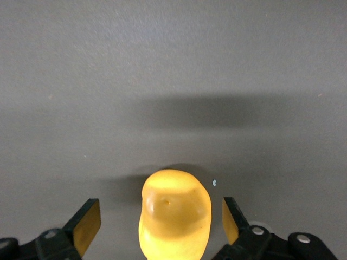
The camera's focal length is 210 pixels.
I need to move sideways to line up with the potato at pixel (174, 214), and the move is 1.0 cm right.
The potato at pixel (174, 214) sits 16.1 cm from the camera.
